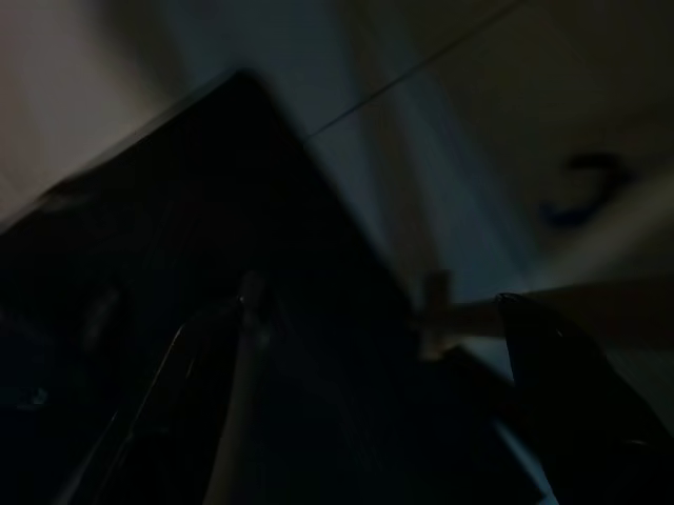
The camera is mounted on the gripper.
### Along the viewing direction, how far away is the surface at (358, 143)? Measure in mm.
654 mm

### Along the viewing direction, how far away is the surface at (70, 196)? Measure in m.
0.607 m

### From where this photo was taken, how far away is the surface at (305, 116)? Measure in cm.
64.6 cm

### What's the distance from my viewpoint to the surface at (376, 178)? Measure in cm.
65.7 cm

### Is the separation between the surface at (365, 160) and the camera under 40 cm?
no

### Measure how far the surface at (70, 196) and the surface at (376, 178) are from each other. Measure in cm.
45.0 cm

